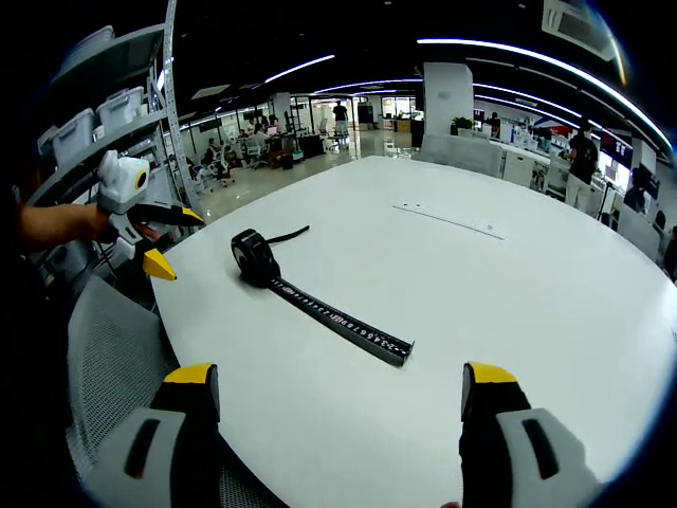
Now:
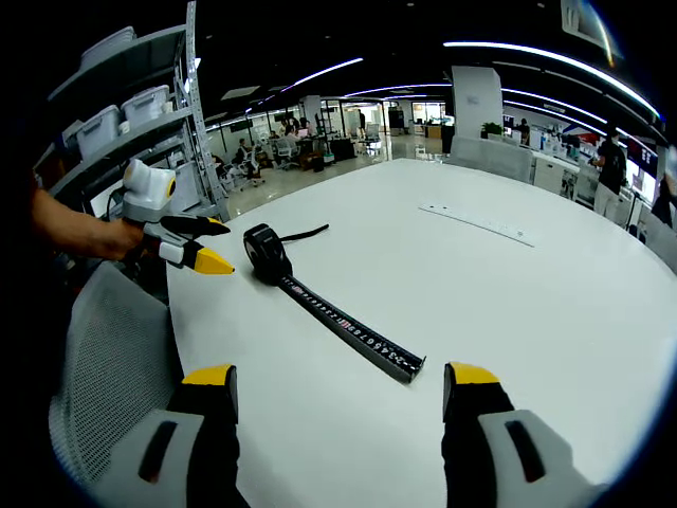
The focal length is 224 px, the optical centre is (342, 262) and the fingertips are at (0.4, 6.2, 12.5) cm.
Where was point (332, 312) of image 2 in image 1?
[324, 309]
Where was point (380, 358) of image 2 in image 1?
[373, 346]
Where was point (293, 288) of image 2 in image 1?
[283, 289]
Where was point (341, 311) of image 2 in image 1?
[332, 308]
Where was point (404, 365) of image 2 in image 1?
[396, 351]
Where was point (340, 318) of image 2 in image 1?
[332, 313]
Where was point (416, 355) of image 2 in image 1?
[405, 341]
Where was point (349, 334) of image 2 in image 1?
[343, 328]
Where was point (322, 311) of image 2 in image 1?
[314, 309]
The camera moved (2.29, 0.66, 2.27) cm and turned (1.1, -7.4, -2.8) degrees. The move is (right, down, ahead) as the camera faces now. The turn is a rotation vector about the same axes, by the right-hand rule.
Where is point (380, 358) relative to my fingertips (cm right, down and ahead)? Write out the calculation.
In image 1: (373, 346)
Lens distortion: small
Without the rotation = (373, 346) rotated by (-1.1, 7.4, 2.8) degrees = (399, 355)
Shift in x = 399 − 380 = 19 px
Pixels from centre = 399 − 342 = 57 px
Depth = (focal length × move right − pixels from centre × move ahead) ÷ shift = (224 × 2.29 − 57 × 2.27) ÷ 19 = (512.96 − 129.39) ÷ 19 = 383.57 ÷ 19 = 20.2 cm
Right of the camera ≈ 3.7 cm
Down from the camera ≈ 9.4 cm
Offset = (right, down, depth) − fingertips = (3.7, 9.4, 20.2) − (0.4, 6.2, 12.5) = (3.3, 3.2, 7.7) cm
Between the fingers? no
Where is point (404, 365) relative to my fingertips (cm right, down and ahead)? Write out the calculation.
In image 1: (396, 351)
Lens distortion: too large to triangulate
Estimated depth ≈ 19.6 cm
Right of the camera ≈ 6.1 cm
Down from the camera ≈ 10.1 cm
Offset = (right, down, depth) − fingertips = (6.1, 10.1, 19.6) − (0.4, 6.2, 12.5) = (5.7, 3.9, 7.1) cm
Between the fingers? no
